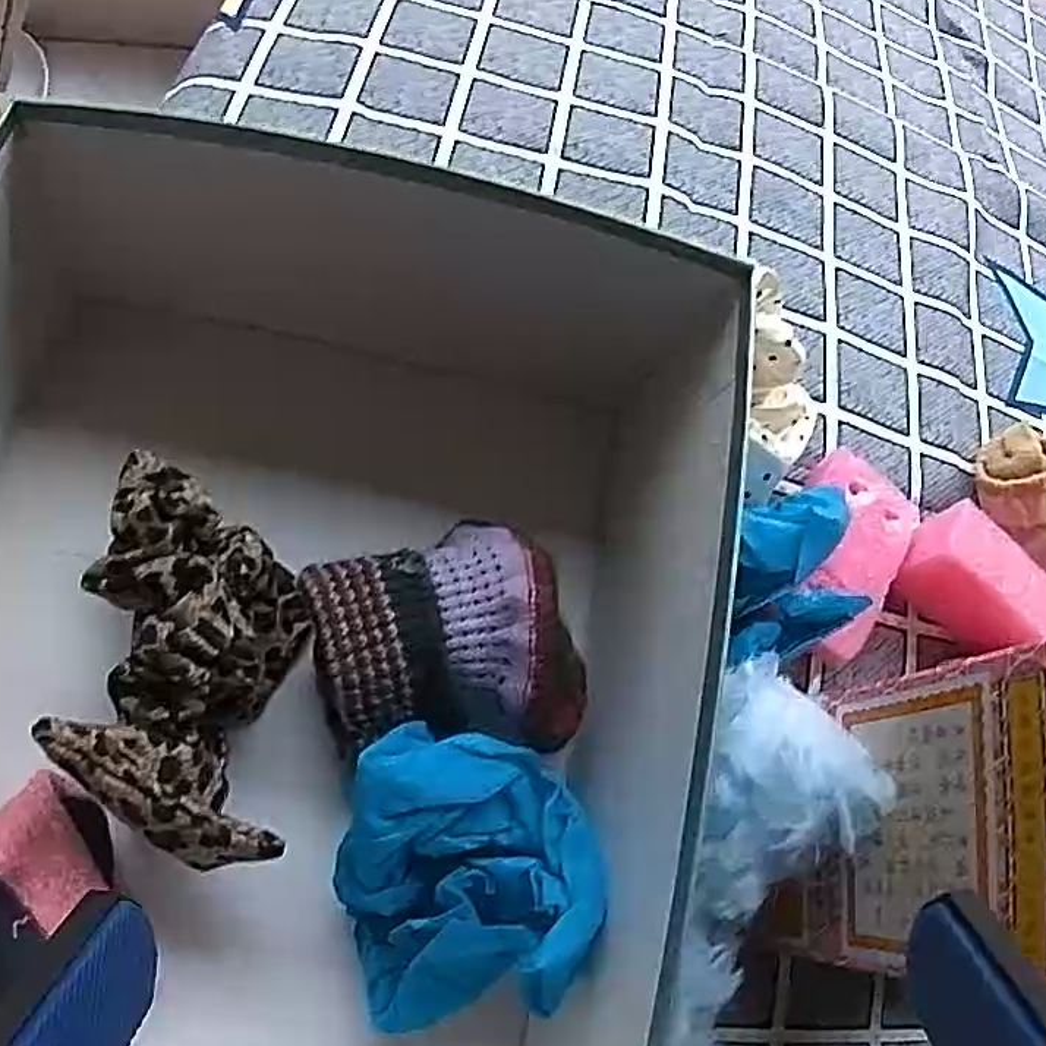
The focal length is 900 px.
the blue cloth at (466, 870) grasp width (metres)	0.067
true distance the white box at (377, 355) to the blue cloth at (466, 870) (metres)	0.168
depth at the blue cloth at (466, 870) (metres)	0.214
